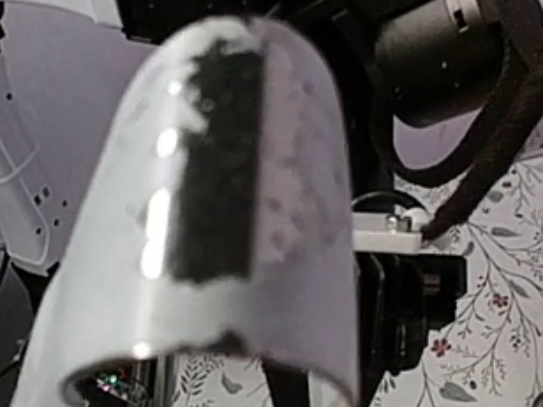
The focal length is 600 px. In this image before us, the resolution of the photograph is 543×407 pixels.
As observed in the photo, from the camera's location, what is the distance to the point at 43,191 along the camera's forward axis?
0.45 metres

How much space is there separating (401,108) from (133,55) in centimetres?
49.6

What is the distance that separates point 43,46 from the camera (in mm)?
637

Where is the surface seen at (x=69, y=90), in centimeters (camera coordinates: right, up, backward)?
(-23.6, 13.5, -67.4)

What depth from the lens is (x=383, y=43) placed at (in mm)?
212

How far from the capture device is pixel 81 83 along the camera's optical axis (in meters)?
0.67

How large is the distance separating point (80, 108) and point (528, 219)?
0.52 m

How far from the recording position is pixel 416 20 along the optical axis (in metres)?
0.20

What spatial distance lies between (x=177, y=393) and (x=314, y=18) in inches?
16.41

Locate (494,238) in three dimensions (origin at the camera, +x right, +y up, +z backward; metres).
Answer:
(0.230, -0.035, -0.591)

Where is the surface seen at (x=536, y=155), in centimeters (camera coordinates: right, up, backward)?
(32.4, 5.8, -68.5)

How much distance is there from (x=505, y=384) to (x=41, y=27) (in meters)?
0.59

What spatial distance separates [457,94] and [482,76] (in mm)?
12

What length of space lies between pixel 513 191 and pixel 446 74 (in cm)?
48.1

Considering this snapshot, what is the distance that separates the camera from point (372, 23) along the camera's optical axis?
212 mm

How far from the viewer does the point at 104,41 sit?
640 millimetres

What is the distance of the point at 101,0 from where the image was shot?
0.792 ft

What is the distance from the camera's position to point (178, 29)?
0.748 feet
